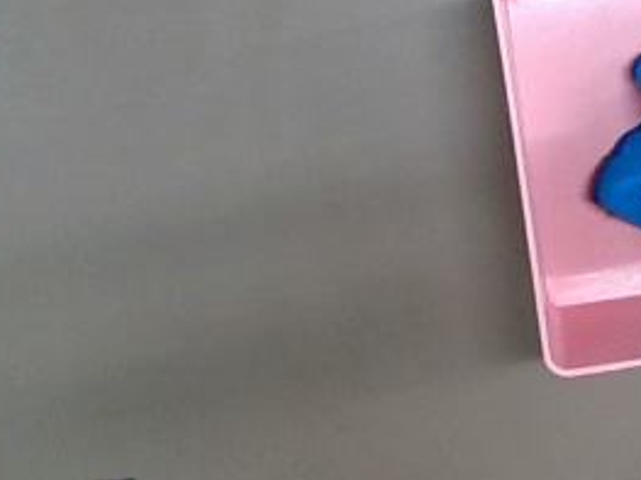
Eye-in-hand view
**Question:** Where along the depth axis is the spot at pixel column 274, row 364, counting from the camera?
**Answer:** Around 67.9 centimetres.

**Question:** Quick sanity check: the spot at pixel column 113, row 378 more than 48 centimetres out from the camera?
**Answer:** Yep.

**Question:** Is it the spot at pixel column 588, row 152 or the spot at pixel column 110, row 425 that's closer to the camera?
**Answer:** The spot at pixel column 588, row 152.

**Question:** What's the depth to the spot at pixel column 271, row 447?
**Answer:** Around 69.4 centimetres.

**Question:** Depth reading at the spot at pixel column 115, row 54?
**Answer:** Around 64.6 centimetres.

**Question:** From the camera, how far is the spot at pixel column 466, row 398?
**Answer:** Around 66.3 centimetres.

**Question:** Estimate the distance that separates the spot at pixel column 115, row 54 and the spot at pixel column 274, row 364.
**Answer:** Around 23.5 centimetres.

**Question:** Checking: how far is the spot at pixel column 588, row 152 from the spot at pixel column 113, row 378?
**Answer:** Around 36.5 centimetres.

